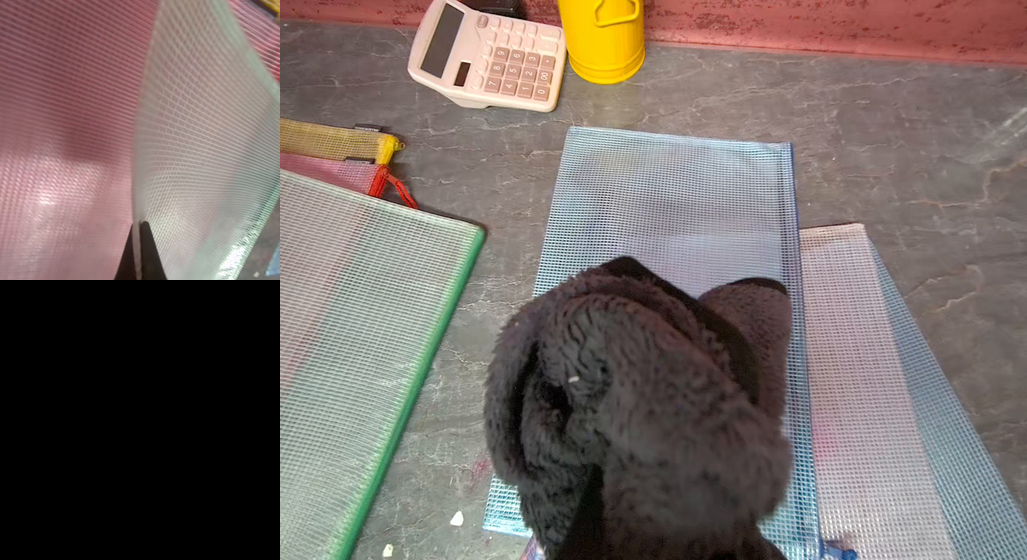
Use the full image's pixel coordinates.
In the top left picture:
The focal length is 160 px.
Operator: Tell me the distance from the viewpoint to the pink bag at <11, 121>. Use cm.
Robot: 9.1 cm
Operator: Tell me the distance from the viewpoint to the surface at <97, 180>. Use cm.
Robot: 11.8 cm
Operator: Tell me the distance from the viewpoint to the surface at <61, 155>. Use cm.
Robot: 10.5 cm
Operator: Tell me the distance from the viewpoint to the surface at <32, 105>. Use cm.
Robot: 9.2 cm
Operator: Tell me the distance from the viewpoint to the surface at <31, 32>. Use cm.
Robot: 8.3 cm
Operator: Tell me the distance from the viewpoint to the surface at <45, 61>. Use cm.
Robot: 8.8 cm
